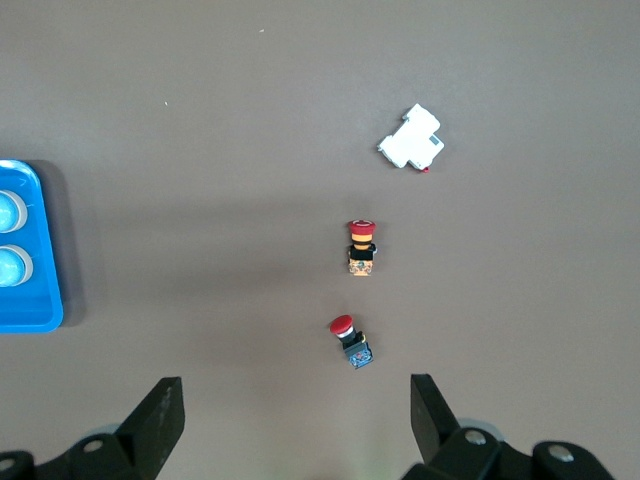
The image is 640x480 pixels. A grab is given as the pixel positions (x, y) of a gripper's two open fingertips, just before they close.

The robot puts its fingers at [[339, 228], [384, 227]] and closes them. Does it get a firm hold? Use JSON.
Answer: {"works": true}

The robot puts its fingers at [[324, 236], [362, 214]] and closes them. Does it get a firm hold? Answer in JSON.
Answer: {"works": false, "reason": "slips"}

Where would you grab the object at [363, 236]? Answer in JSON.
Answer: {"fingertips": [[342, 246], [381, 246]]}

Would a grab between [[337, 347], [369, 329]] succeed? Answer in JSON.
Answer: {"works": true}

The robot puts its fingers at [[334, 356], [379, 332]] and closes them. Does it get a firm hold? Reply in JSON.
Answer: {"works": true}

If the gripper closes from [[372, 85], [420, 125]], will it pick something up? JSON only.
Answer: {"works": false, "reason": "finger_hits_object"}

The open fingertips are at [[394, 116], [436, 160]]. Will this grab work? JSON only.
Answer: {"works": true}

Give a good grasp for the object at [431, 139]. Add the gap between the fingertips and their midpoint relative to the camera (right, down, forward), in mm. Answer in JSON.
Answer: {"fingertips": [[391, 123], [435, 164]], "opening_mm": 84, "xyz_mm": [128, -136, 540]}

